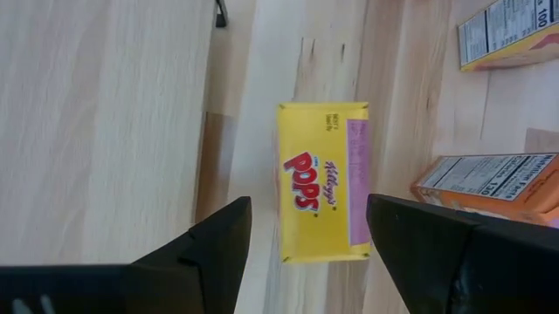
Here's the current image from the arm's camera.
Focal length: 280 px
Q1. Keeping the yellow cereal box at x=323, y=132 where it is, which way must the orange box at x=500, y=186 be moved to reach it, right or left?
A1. Left

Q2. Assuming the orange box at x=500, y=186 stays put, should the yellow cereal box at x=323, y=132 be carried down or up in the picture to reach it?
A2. Down

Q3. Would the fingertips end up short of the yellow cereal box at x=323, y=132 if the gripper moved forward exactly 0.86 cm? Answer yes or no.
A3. Yes

